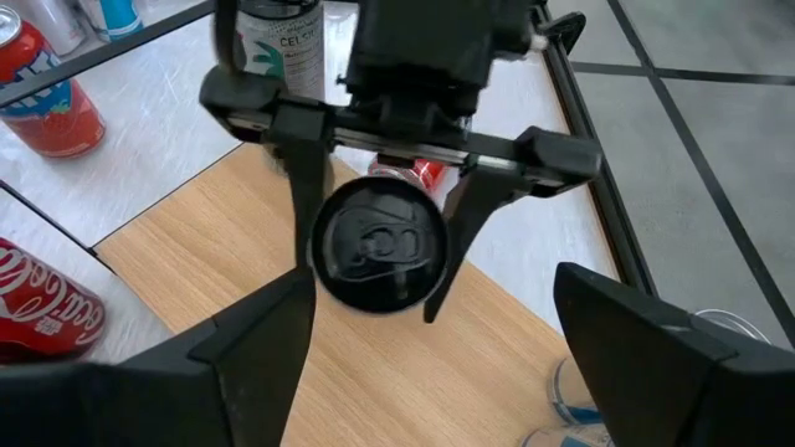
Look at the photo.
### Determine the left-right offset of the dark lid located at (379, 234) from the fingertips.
My estimate is 0.018 m to the left.

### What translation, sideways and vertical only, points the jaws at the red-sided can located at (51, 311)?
It needs 0.234 m to the left and 0.089 m down.

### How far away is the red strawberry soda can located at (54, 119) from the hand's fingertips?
0.399 m in a straight line.

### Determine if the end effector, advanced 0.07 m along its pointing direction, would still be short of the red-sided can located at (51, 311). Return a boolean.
true

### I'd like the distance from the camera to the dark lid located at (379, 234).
Roughly 0.163 m.

